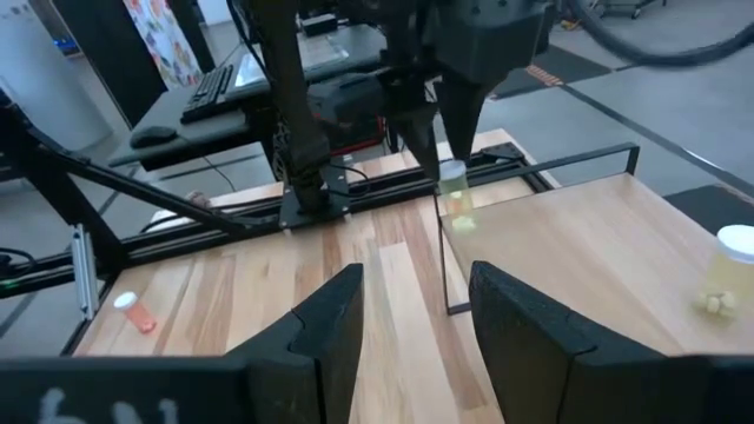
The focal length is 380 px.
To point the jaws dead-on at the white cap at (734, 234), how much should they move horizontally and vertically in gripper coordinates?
right 19.6 cm, down 3.4 cm

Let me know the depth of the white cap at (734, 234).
22.0 cm

